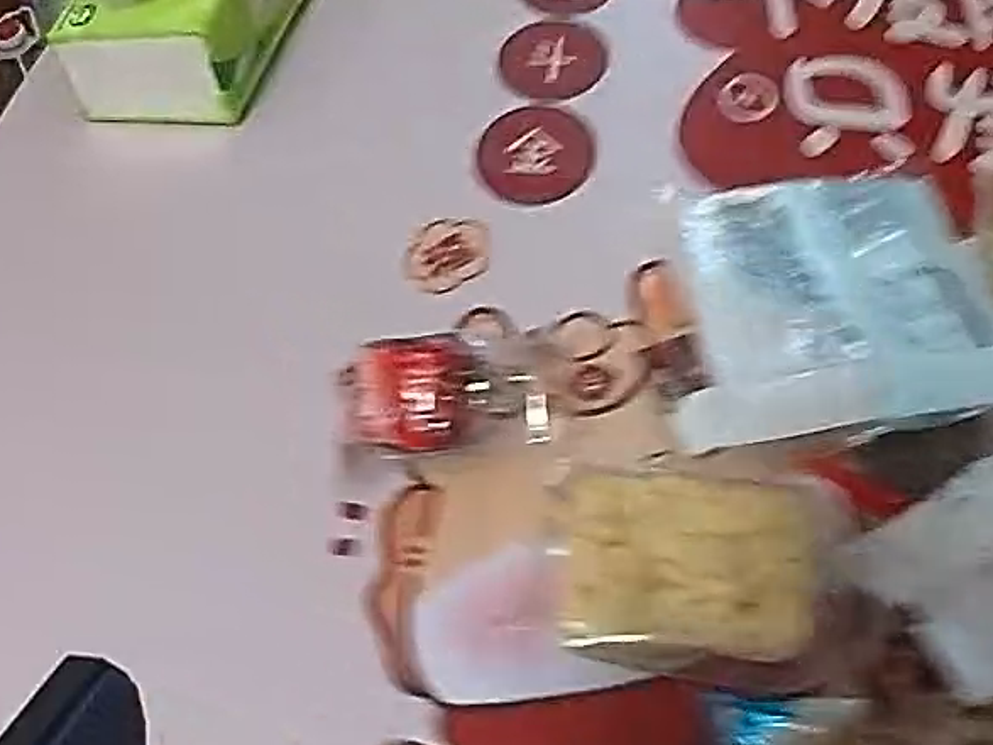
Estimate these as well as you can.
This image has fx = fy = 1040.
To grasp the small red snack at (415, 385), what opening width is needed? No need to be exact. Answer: About 44 mm
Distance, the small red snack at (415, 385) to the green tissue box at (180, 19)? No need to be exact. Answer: About 224 mm
